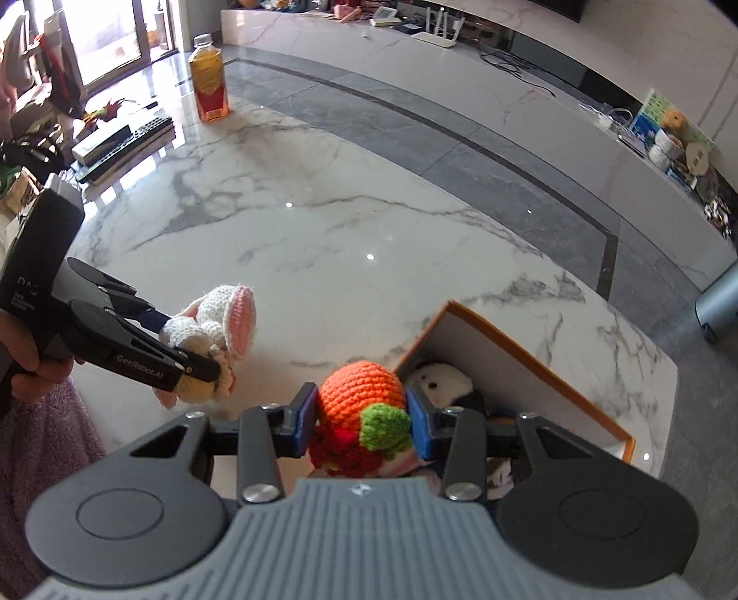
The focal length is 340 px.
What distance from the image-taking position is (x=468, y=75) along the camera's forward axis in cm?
119.8

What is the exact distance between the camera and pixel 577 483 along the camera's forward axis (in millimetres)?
53

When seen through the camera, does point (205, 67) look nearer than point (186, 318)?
No

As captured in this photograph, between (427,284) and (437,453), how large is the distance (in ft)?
1.035

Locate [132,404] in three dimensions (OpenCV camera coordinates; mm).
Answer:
(-242, 98, 276)

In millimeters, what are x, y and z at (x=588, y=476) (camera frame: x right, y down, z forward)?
(46, 35, 54)

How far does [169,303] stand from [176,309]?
0.014m

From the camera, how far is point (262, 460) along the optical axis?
0.210ft

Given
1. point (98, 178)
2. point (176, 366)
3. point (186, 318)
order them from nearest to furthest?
1. point (176, 366)
2. point (186, 318)
3. point (98, 178)

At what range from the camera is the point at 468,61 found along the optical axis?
45.09 inches

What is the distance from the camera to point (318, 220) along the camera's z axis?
1.383 ft

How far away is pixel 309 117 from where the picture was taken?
1.252m

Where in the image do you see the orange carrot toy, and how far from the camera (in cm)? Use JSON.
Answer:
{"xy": [360, 386], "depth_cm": 11.3}

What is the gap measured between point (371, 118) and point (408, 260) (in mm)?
1148

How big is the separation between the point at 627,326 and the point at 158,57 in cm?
306.7

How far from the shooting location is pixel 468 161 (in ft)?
3.903

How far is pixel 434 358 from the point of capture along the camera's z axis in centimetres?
28.6

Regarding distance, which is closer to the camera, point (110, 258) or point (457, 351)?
point (457, 351)
